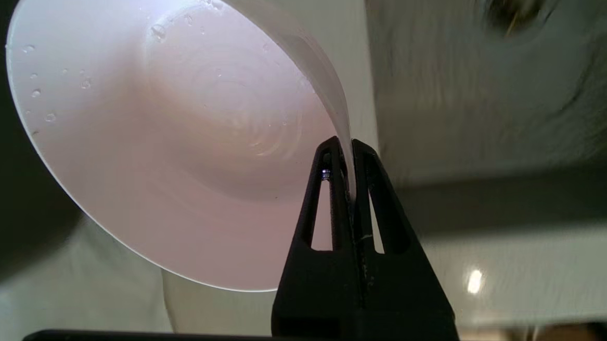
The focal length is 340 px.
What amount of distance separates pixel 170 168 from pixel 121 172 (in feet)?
0.08

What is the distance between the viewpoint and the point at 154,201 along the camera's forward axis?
17.7 centimetres

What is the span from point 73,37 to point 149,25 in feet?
0.10

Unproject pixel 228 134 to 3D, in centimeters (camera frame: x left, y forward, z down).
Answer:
(3.9, 17.5, -1.8)

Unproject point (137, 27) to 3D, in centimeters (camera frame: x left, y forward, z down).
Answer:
(7.2, 14.6, -6.2)

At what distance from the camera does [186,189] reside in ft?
0.60

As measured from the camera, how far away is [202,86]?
0.16 metres

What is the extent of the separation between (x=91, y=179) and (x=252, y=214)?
0.08m

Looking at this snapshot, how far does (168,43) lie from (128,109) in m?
0.04

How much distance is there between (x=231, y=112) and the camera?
168mm

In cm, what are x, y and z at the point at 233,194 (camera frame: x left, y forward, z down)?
(3.8, 18.5, 1.3)

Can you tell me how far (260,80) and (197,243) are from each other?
0.284 ft

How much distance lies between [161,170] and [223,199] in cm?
3.6

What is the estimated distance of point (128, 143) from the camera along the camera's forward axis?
173mm

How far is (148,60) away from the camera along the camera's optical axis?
16.0 centimetres

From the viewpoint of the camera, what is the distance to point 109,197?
16.7cm

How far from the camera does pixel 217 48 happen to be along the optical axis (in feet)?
0.50

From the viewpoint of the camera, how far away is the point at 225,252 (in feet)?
0.56
